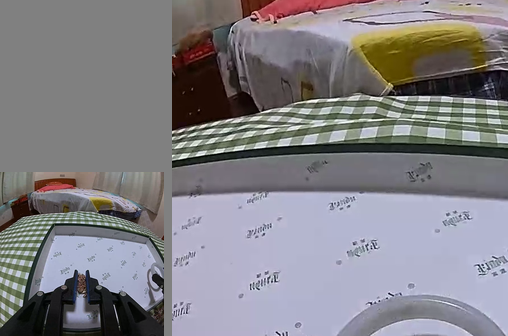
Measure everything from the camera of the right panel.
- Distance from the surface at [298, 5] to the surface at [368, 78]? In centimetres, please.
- 165.8 centimetres
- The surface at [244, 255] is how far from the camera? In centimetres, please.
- 20.6 centimetres
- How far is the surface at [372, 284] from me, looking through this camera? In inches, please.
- 6.5 inches
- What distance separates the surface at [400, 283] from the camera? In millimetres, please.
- 160 millimetres
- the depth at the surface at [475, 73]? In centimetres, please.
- 51.6 centimetres
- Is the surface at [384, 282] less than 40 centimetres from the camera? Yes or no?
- yes
